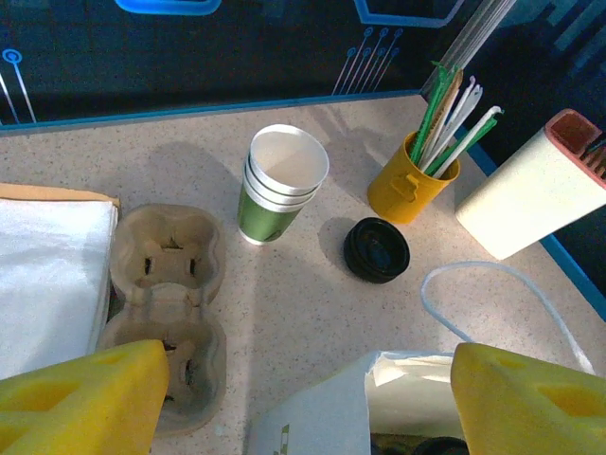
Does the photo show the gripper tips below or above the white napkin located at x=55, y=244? below
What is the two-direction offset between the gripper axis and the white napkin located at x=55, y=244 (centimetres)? left: 25.8 centimetres, then down: 11.2 centimetres
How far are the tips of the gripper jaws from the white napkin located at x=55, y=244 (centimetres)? 37.7 centimetres
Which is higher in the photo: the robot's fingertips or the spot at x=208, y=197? the spot at x=208, y=197
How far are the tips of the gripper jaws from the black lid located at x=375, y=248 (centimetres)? 43.7 centimetres
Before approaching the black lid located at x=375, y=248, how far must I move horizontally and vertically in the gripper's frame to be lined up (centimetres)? right: 9.3 centimetres, then down: 19.0 centimetres
